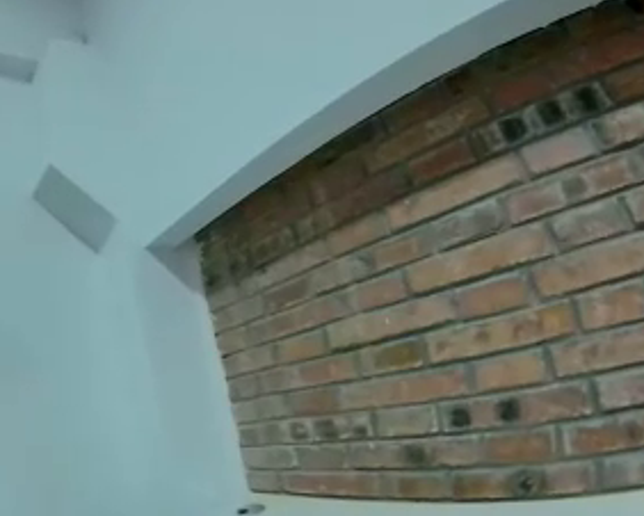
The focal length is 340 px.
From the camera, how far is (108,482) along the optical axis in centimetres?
55.0

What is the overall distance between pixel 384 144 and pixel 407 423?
0.502 m

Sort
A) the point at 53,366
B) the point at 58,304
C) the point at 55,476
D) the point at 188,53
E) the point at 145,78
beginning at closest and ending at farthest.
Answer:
1. the point at 55,476
2. the point at 53,366
3. the point at 58,304
4. the point at 188,53
5. the point at 145,78

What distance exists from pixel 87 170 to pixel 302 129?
57.3 cm

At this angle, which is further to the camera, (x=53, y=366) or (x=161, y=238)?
(x=161, y=238)

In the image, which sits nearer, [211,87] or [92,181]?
[211,87]

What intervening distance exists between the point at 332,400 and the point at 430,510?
272 mm

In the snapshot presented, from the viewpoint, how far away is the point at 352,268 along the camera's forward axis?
703mm

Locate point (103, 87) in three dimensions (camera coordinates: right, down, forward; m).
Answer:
(-0.563, -0.536, 0.873)

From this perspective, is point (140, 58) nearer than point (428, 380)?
No

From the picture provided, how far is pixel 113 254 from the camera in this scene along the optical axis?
0.775 meters

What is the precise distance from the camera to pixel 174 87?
0.755 m

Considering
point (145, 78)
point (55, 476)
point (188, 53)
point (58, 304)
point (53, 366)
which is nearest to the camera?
point (55, 476)

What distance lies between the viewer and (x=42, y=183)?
699 mm

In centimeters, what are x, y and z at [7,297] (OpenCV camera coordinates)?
(-68.1, 4.4, 56.0)

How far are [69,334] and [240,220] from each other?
1.649 feet

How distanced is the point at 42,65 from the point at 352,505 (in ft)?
5.319

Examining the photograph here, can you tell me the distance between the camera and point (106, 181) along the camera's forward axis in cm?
80.6

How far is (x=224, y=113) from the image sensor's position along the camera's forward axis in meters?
0.683

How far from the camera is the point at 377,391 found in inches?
25.17

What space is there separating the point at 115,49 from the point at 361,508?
130.8 cm

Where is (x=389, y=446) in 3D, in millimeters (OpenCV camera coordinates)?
(145, 331, 606)

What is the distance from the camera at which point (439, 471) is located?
560 mm
